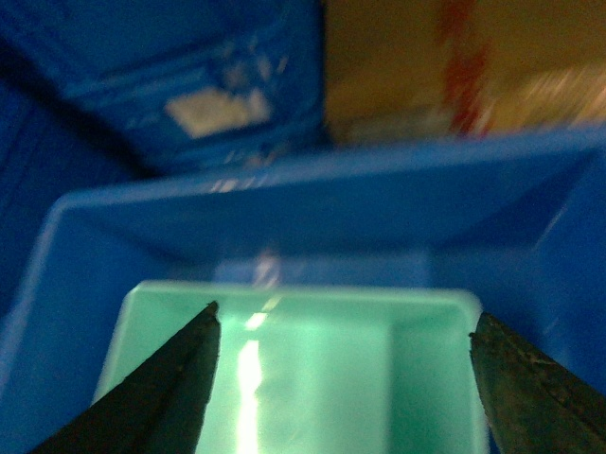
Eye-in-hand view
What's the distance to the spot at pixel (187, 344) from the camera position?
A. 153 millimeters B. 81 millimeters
B
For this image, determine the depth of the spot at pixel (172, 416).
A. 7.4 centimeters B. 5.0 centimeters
A
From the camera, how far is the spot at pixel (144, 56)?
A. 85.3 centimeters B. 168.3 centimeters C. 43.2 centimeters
C
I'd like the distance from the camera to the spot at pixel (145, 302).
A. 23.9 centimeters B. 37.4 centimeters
B
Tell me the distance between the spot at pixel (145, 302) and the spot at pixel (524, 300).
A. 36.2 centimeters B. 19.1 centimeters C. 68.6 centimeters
A
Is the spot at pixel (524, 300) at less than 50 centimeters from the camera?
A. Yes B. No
A
